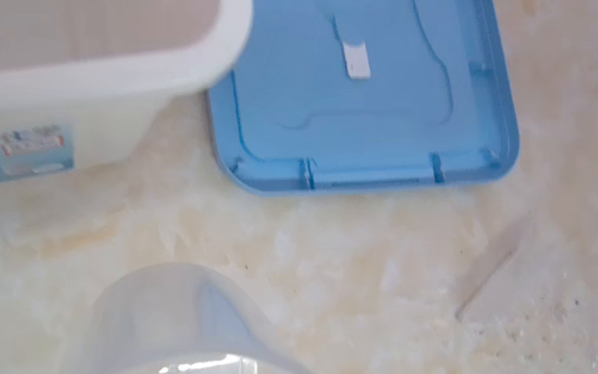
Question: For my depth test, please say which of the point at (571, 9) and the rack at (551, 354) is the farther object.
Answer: the point at (571, 9)

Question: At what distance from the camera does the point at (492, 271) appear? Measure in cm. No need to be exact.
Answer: about 43 centimetres

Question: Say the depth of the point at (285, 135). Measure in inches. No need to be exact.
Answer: about 15 inches

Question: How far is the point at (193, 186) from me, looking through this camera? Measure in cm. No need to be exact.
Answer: about 35 centimetres

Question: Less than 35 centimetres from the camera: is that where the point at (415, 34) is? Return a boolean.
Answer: false

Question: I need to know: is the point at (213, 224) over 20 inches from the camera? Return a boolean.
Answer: false

